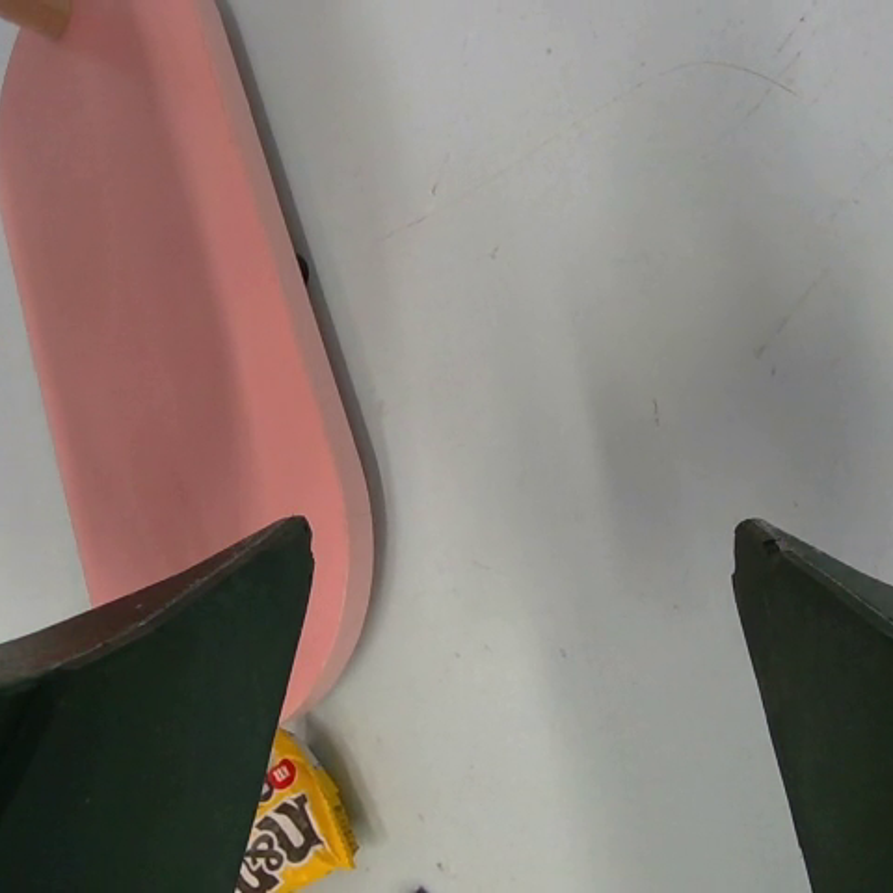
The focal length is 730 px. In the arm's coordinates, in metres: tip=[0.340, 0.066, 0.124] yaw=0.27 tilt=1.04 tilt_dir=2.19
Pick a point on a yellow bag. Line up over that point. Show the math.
Yellow bag: at (300, 841)
Spot straight below the gripper: (683, 517)
Error right in the image ~ -0.162 m
Error up in the image ~ -0.137 m
Image right, in the arm's axes = (cos(yaw), sin(yaw)) = (cos(0.27), sin(0.27)) = (0.964, 0.267)
Image up, in the arm's axes = (-sin(yaw), cos(yaw)) = (-0.267, 0.964)
Move = error right * image right + error up * image up = -0.162 * (0.964, 0.267) + (-0.137) * (-0.267, 0.964) = (-0.120, -0.175) m
New position = tip + move = (0.340, 0.066) + (-0.120, -0.175) = (0.220, -0.109) m
Distance to move = sqrt((-0.120)**2 + (-0.175)**2) = 0.212 m
Lined up before the move (within 0.02 m)? 0.212 >= 0.02, so no
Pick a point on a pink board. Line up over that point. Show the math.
Pink board: at (196, 410)
Spot straight below the gripper: (683, 517)
Error right in the image ~ -0.206 m
Error up in the image ~ 0.046 m
Image right, in the arm's axes = (cos(yaw), sin(yaw)) = (cos(0.27), sin(0.27)) = (0.964, 0.267)
Image up, in the arm's axes = (-sin(yaw), cos(yaw)) = (-0.267, 0.964)
Move = error right * image right + error up * image up = -0.206 * (0.964, 0.267) + 0.046 * (-0.267, 0.964) = (-0.211, -0.011) m
New position = tip + move = (0.340, 0.066) + (-0.211, -0.011) = (0.129, 0.055) m
Distance to move = sqrt((-0.211)**2 + (-0.011)**2) = 0.211 m
Lined up before the move (within 0.02 m)? 0.211 >= 0.02, so no
